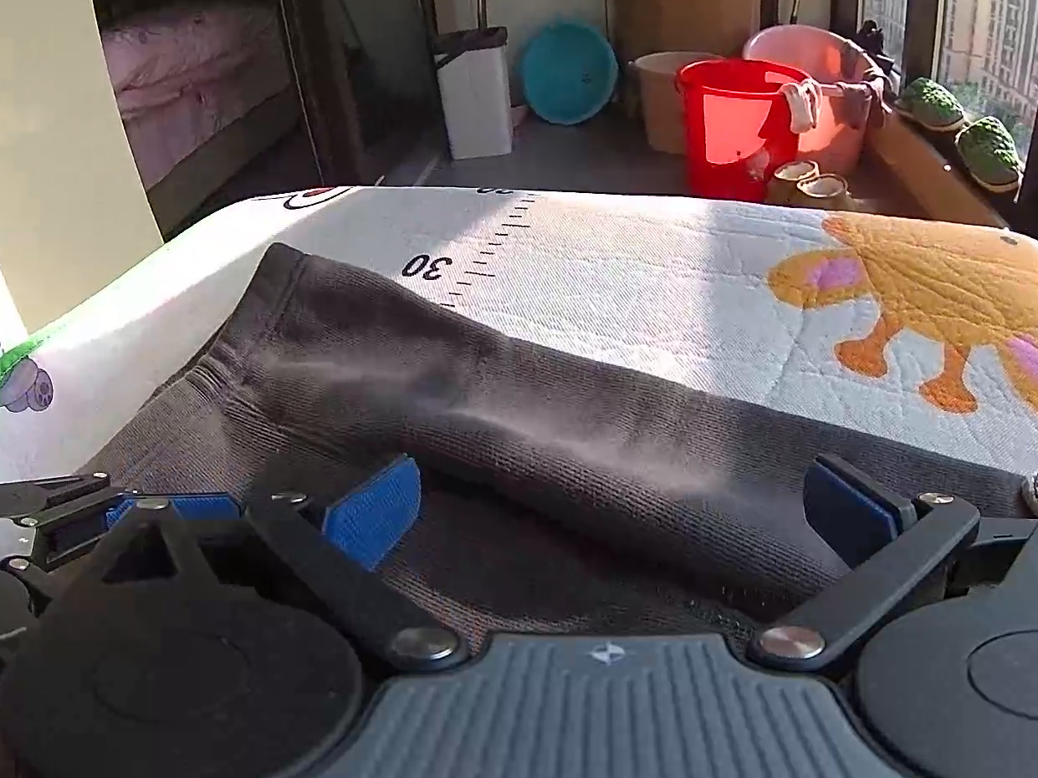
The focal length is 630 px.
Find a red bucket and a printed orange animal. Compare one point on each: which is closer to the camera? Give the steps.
Red bucket: at (738, 138), depth: about 139.8 cm
Printed orange animal: at (962, 285), depth: about 32.6 cm
Compare the depths: 32.6 < 139.8
Answer: printed orange animal
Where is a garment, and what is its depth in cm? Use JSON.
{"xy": [595, 496], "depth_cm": 21.1}
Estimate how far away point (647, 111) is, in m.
1.829
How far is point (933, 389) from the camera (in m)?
0.270
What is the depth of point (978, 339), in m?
0.292
